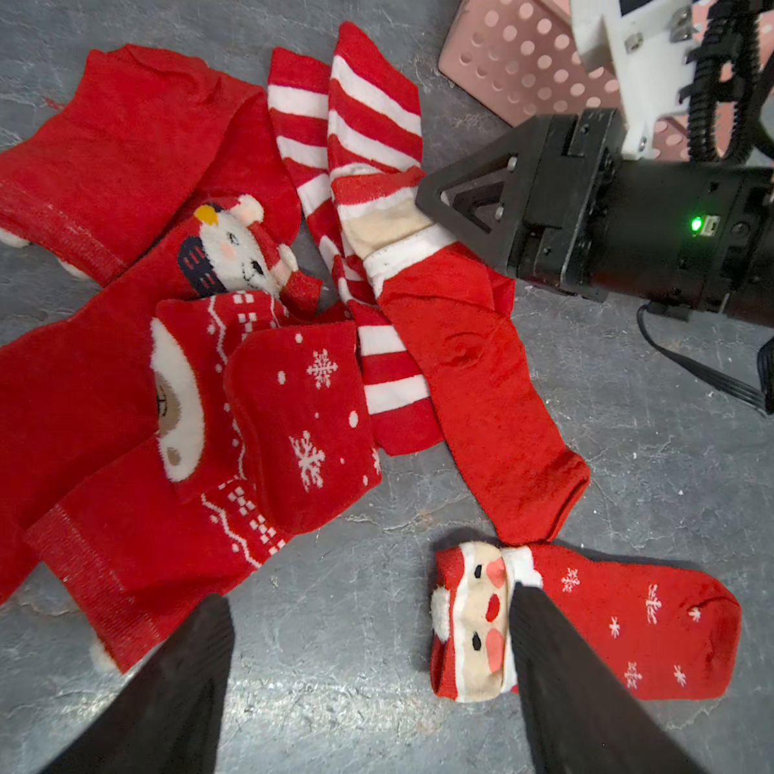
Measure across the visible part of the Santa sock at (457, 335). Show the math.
True span ≈ 24.1 cm
Endpoints: (377, 174), (556, 534)
Apparent span = sqrt((556 - 377)^2 + (534 - 174)^2) = 402 px
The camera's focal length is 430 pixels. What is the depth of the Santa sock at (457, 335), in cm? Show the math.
Distance from the camera = focal length * true span / apparent span = 430 * 24.1 / 402 = 25.8 cm
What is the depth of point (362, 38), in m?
0.260
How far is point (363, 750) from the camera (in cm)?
22.2
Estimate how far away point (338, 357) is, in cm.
20.8
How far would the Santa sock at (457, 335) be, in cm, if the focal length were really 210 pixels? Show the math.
Distance from the camera = focal length * true span / apparent span = 210 * 24.1 / 402 = 12.6 cm
